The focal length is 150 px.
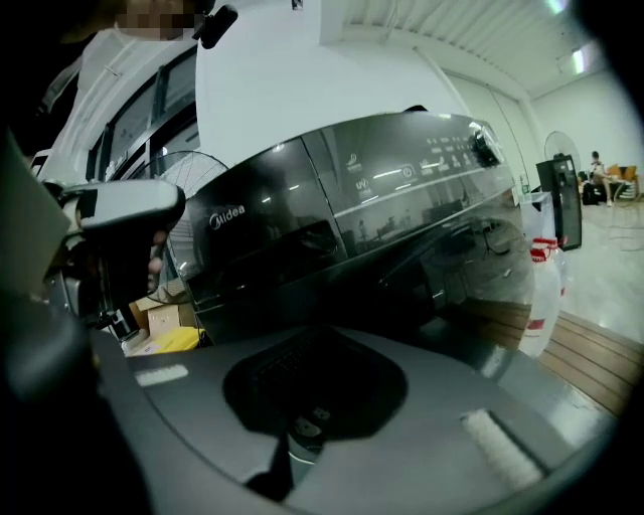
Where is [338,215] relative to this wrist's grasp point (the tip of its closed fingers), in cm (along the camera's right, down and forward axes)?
(2.0, -8.8, 2.9)

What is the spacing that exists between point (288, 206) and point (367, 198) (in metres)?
0.074

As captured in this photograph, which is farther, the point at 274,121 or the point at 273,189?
the point at 274,121

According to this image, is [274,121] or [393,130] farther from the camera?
[274,121]

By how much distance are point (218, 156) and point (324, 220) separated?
42.79 inches

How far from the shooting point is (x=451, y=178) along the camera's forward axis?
13.2 cm

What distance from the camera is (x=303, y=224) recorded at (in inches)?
5.37

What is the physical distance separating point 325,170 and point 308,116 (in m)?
1.003

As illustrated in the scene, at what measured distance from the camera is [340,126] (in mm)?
126

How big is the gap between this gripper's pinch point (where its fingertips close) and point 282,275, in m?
0.058

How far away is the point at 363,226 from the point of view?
137 millimetres

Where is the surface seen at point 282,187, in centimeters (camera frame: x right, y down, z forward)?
(-3.9, -6.2, 13.2)

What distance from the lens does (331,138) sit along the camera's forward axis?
0.417ft

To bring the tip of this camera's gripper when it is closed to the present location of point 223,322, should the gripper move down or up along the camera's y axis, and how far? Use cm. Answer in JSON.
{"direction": "down", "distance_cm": 2.5}

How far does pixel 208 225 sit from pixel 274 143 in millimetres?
914

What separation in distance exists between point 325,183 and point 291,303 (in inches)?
4.66

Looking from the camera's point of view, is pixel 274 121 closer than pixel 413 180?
No

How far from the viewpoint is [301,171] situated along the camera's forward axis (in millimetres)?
131

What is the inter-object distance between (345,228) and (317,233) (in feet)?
0.086

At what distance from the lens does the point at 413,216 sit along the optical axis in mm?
136

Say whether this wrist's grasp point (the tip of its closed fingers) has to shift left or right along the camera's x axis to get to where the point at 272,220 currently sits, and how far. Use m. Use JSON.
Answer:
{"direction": "left", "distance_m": 0.041}

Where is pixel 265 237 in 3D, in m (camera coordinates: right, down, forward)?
(-0.056, -0.015, 0.138)

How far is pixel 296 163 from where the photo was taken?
130mm

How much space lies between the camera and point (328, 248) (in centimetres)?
13.9

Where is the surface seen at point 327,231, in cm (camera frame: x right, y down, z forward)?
(0.3, -2.0, 13.7)
